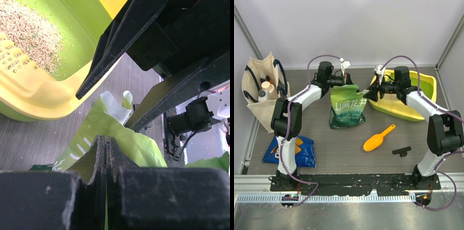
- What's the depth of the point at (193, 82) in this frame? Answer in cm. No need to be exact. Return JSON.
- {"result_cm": 15}
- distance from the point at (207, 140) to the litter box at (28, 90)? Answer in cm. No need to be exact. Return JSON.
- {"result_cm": 80}
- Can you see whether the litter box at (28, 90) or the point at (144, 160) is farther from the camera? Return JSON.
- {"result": "litter box at (28, 90)"}
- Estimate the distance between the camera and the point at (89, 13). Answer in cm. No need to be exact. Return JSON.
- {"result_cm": 45}
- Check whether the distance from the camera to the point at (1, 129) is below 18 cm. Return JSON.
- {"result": false}
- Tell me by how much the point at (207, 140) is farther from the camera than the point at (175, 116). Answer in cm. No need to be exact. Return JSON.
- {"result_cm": 22}
